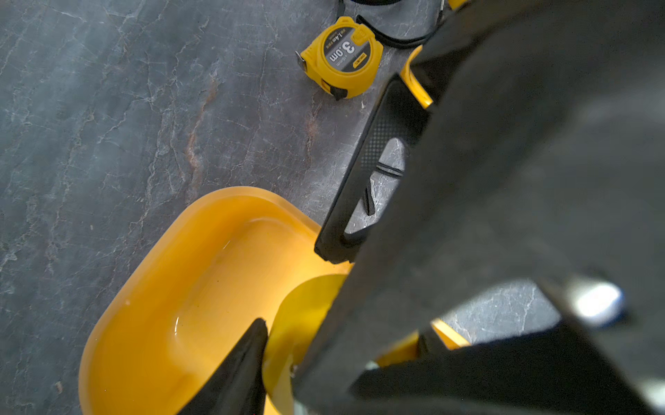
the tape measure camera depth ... 20 centimeters.
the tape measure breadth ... 6 centimeters.
